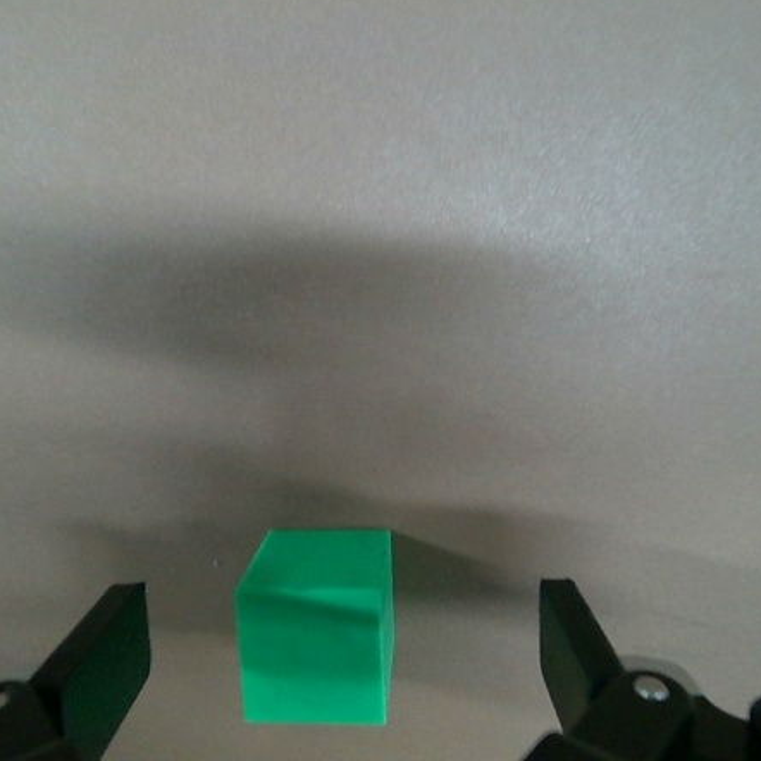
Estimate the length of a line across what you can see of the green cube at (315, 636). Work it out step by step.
Physical size ~ 4.4 cm
Edges: (315, 531), (315, 722)
Size in the image = 722 - 531 = 191 px
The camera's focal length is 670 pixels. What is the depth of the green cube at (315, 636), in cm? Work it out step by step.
Distance = focal length * physical size / size in the image = 670 * 4.4 / 191 = 15.4 cm
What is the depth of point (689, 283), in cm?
15.9
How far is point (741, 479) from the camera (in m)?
0.17
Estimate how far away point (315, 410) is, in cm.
17.1
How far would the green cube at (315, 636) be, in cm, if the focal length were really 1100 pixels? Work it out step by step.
Distance = focal length * physical size / size in the image = 1100 * 4.4 / 191 = 25.3 cm
